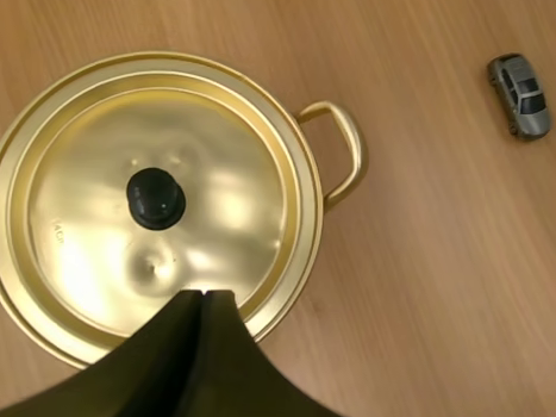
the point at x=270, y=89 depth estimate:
33.4 cm
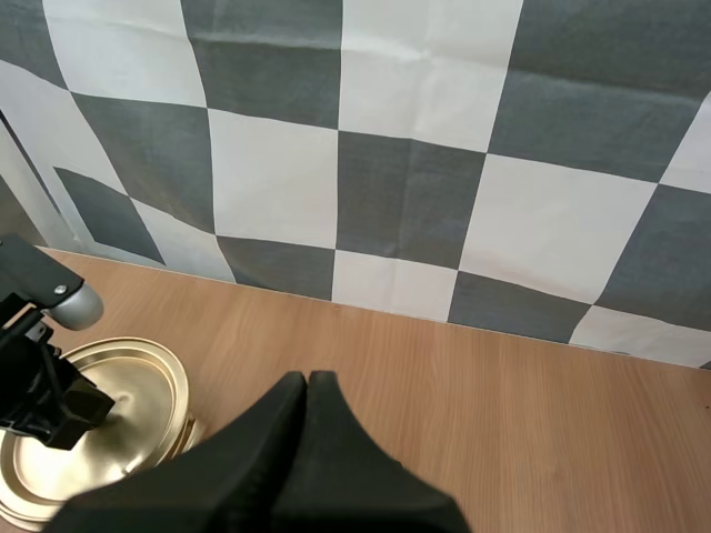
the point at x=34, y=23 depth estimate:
45.0 cm
